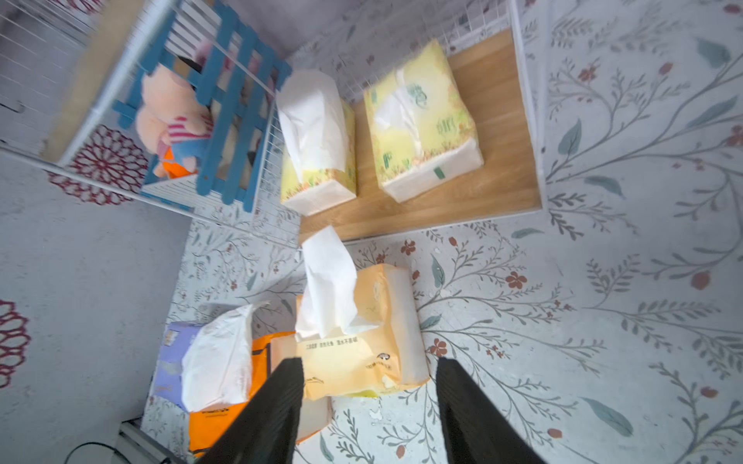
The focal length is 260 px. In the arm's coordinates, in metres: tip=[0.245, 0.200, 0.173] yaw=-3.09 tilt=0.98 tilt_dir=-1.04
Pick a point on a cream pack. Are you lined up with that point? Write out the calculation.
Cream pack: at (382, 321)
Spot straight below the gripper: (478, 352)
Error right in the picture ≈ -0.058 m
Error up in the picture ≈ 0.021 m
Picture right, in the arm's axes = (cos(yaw), sin(yaw)) = (cos(-3.09), sin(-3.09)) = (-0.999, -0.052)
Picture up, in the arm's axes = (-sin(yaw), cos(yaw)) = (0.052, -0.999)
Move = error right × picture right + error up × picture up = -0.058 × (-0.999, -0.052) + 0.021 × (0.052, -0.999) = (0.059, -0.018) m
New position = tip + move = (0.245, 0.200) + (0.059, -0.018) = (0.304, 0.182) m
Length of the move = √(0.059² + (-0.018)²) = 0.062 m
Lined up (within 0.02 m)? 0.062 ≥ 0.02, so no
